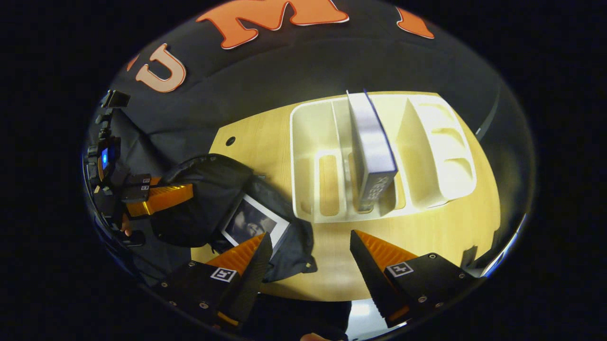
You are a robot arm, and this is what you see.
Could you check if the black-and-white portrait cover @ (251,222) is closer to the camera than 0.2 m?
no

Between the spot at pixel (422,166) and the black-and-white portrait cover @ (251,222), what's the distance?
0.420 m

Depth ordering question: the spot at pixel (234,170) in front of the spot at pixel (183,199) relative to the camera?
no

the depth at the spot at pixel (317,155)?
0.424 m

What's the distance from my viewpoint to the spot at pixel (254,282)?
0.077 m

